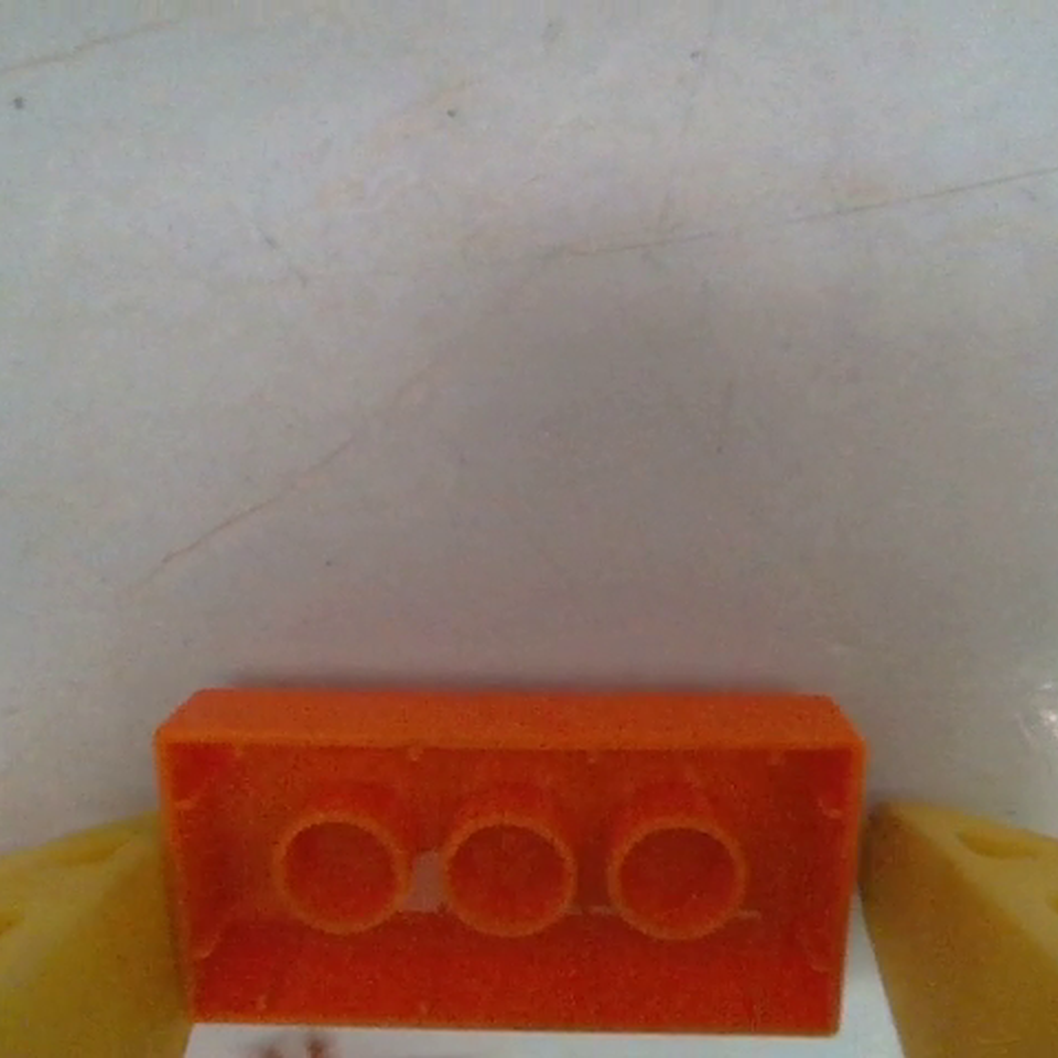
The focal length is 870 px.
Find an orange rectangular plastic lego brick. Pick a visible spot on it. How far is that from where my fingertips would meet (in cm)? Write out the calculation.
Where the fingertips would meet: pixel (537, 850), depth ≈ 9.4 cm
Orange rectangular plastic lego brick: pixel (397, 858), depth ≈ 8.1 cm
Forward = object depth - fingertip depth = 8.1 - 9.4 = -1.3 cm
Right of the fingertips ≈ -1.3 cm
Down from the fingertips ≈ -0.4 cm
Straight-line distance = sqrt(forward^2 + right^2 + down^2) = sqrt((-1.3)^2 + (-1.3)^2 + (-0.4)^2) = 1.9 cm
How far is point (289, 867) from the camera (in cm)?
8.2
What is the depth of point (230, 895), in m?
0.09
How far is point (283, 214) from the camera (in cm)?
8.1
